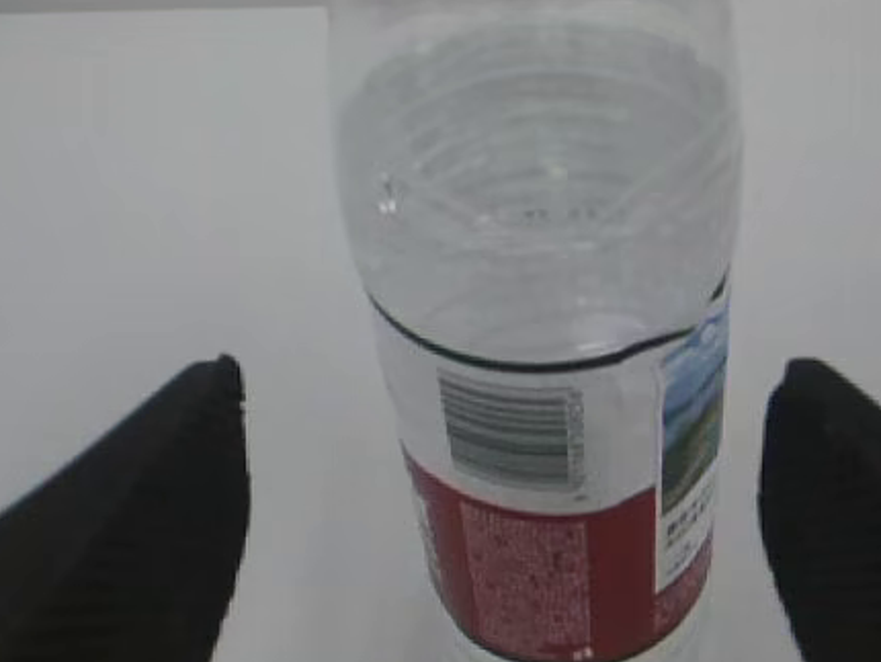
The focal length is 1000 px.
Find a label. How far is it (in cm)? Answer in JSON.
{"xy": [564, 480], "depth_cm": 16.5}
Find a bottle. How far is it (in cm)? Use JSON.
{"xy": [595, 179], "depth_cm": 13.9}
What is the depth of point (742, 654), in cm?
23.8
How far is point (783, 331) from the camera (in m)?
0.321
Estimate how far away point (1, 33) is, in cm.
53.2
